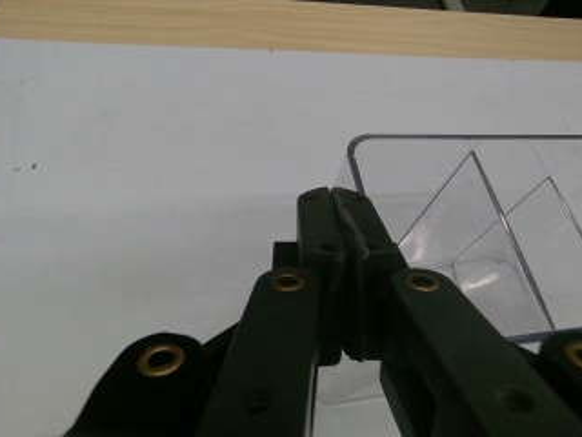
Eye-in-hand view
Prompt: Measure the straight-line distance from pixel (x=257, y=172) to pixel (x=70, y=325). In cm, please. Format: JSON
Response: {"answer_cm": 12.0}

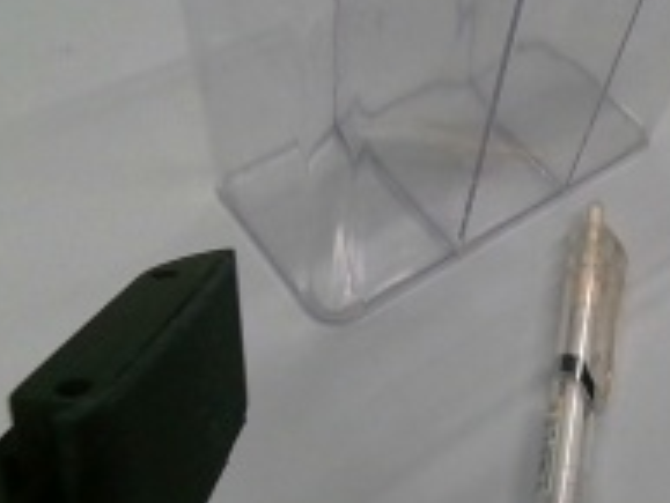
Prompt: Measure the straight-line distance from pixel (x=164, y=185) to the pen at (x=567, y=431). In cm, please. Format: JSON
Response: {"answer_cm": 12.9}

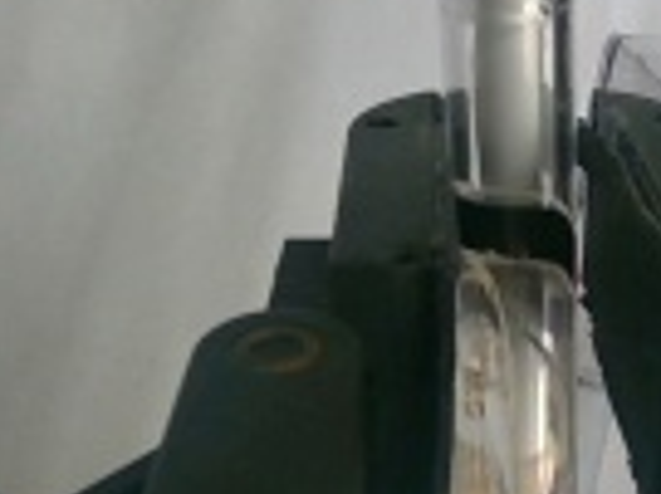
Prompt: Measure the straight-line distance from the barrel at (x=511, y=467) to pixel (x=119, y=202). In cm, please. Format: JSON
Response: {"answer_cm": 7.0}

